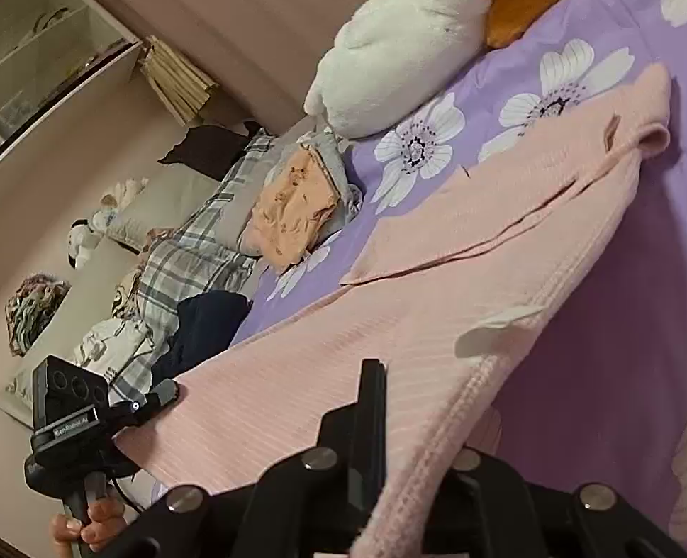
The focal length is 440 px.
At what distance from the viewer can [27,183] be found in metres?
1.518

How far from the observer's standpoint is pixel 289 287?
2.913 feet

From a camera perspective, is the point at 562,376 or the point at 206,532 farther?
the point at 562,376

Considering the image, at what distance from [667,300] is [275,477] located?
0.787ft

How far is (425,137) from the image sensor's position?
2.368 ft

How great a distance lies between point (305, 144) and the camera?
2.964 ft

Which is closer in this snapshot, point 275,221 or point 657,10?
point 657,10

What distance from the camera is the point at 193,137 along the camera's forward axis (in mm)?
1849

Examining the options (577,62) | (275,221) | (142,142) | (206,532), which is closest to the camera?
(206,532)

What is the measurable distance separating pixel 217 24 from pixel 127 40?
1.654ft

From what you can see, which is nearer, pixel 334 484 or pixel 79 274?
pixel 334 484

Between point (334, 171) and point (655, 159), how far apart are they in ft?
2.177

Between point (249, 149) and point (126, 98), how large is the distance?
0.817 m

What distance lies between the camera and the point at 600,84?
0.403 metres

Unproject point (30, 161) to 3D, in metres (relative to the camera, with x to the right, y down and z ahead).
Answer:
(-1.367, -0.481, 1.473)

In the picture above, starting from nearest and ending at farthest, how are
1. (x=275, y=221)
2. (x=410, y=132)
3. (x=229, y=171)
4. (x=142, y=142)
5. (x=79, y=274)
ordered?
(x=410, y=132) < (x=275, y=221) < (x=79, y=274) < (x=229, y=171) < (x=142, y=142)

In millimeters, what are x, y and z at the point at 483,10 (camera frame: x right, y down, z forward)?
(202, -406, 543)

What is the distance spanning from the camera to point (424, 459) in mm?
83

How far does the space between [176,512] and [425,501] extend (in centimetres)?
4.8

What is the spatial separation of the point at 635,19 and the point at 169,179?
5.562 feet

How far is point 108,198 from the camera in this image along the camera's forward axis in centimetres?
168.1

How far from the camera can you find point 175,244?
1.390 meters

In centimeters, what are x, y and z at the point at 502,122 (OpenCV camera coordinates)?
(22.1, -22.2, 55.9)
